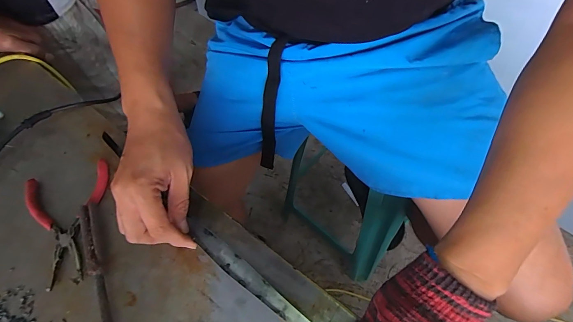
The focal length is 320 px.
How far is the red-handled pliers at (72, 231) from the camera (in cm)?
39.2
